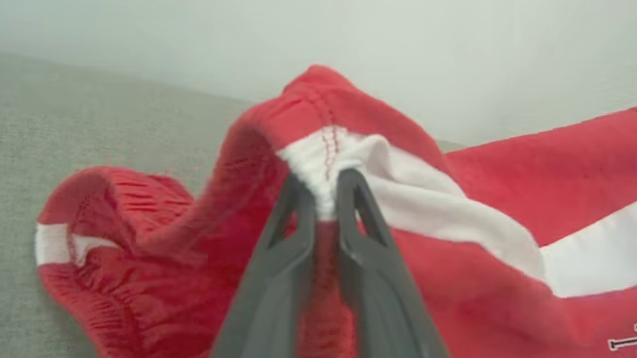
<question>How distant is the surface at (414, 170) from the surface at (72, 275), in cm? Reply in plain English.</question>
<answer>I'd say 15.6 cm.</answer>
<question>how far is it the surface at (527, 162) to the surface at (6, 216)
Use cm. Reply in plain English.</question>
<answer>Approximately 26.8 cm.</answer>
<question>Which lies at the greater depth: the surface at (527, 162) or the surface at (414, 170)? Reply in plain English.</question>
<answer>The surface at (527, 162), by depth.</answer>
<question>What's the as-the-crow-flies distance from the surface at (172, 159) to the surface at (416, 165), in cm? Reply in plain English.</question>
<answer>21.8 cm</answer>
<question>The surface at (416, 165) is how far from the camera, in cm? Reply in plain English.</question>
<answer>I'd say 12.4 cm.</answer>
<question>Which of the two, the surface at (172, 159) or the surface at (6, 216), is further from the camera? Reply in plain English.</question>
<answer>The surface at (172, 159) is the farther one.</answer>
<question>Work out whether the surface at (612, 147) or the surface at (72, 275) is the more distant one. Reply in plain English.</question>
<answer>The surface at (612, 147), it's more distant.</answer>
